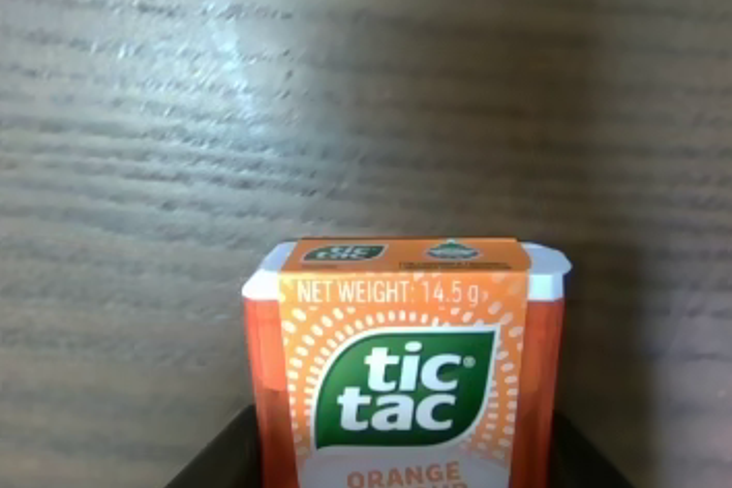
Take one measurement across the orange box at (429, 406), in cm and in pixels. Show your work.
Actual span ≈ 3.3 cm
Edges: (257, 406), (553, 406)
Span in the image = 553 - 257 = 296 px
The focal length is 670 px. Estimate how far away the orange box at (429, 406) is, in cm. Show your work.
Distance = focal length · actual span / span in the image = 670 · 3.3 / 296 = 7.5 cm
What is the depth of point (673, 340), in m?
0.094
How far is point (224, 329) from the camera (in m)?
0.094
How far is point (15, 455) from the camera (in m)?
0.098
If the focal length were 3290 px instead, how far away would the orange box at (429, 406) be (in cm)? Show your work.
Distance = focal length · actual span / span in the image = 3290 · 3.3 / 296 = 36.7 cm
